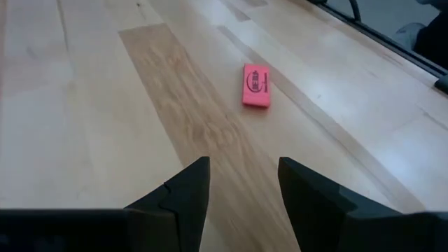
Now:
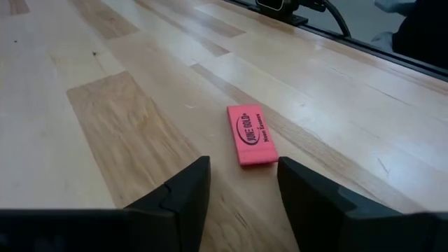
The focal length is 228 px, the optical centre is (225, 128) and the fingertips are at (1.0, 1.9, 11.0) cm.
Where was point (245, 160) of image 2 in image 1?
[247, 100]
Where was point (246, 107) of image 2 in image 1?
[258, 66]
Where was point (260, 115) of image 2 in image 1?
[267, 73]
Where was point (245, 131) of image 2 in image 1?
[252, 83]
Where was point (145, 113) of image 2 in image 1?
[178, 56]
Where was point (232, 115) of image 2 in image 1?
[246, 70]
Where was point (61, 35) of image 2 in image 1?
out of view
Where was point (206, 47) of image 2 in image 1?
[231, 11]
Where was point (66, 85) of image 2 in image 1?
[117, 27]
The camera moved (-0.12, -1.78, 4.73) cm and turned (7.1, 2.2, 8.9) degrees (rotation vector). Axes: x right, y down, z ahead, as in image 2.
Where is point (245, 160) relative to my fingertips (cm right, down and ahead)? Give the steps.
In image 1: (247, 100)
Lens distortion: small
With the camera's turn undone = (247, 100) rotated by (-7.1, -2.2, -8.9) degrees = (236, 126)
Parallax in y = 126 - 160 = -34 px
Pixels from centre = 126 - 128 = -2 px
Depth = (focal length * move down - pixels from centre * move ahead) / parallax = (228 * (-1.78) - (-2) * 4.73) / (-34) = (-405.84 - (-9.46)) / (-34) = -396.38 / (-34) = 11.7 cm
Right of the camera = (x - centre x) * depth / focal length = (245 - 225) * 11.7 / 228 = 1.0 cm
Down from the camera = (y - centre y) * depth / focal length = (160 - 128) * 11.7 / 228 = 1.6 cm
Offset = (right, down, depth) - fingertips = (1.0, 1.6, 11.7) - (1.0, 1.9, 11.0) = (0.0, -0.3, 0.7) cm
Is that point where the fingertips would close? maybe
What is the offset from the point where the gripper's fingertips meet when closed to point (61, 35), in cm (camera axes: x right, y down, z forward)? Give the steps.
In image 1: out of view, so can't triangulate
Depth ~ 23.6 cm
Right of the camera ~ -17.3 cm
Down from the camera ~ -9.8 cm
Offset = (right, down, depth) - fingertips = (-17.3, -9.8, 23.6) - (1.0, 1.9, 11.0) = (-18.3, -11.7, 12.6) cm
Is that point where the fingertips would close? no
